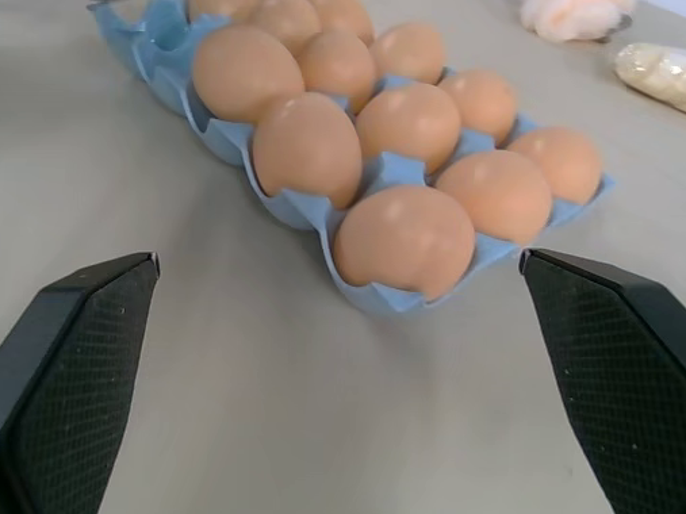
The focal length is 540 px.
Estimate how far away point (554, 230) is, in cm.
25.6
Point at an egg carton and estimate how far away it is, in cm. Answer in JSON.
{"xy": [156, 48], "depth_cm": 26.6}
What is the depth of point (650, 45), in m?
0.398
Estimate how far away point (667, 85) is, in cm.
38.9
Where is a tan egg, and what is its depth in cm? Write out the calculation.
Position in the image: (406, 240)
Opposite edges: (340, 226), (473, 252)
Apparent size = √((473 - 340)² + (252 - 226)²) = 136 px
True size ≈ 4.4 cm
Depth = focal length × true size / apparent size = 540 × 4.4 / 136 = 17.5 cm
